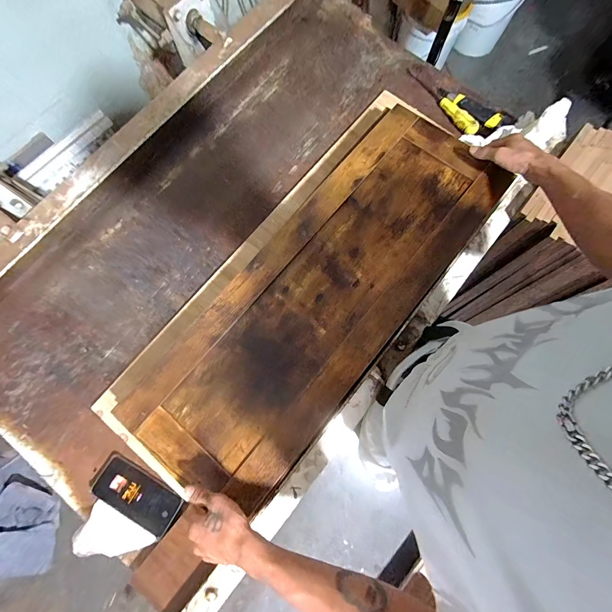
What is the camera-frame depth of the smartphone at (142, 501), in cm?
61.1
